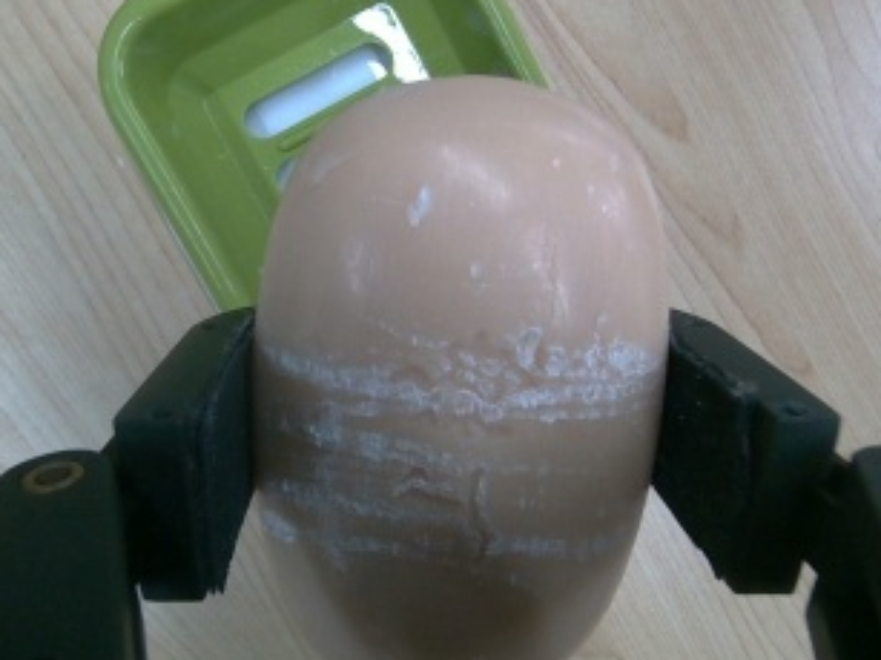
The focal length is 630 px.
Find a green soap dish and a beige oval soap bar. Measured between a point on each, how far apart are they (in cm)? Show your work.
Green soap dish: pixel (233, 64), depth: about 16.4 cm
Beige oval soap bar: pixel (460, 308), depth: about 7.5 cm
Difference across the image: about 8.6 cm
Depth difference = 16.4 - 7.5 = 8.9 cm
Distance = sqrt(difference across the image^2 + depth difference^2) = sqrt(8.6^2 + 8.9^2) = 12.4 cm
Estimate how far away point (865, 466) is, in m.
0.067
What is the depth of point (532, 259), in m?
0.075
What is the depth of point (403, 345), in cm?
7.7
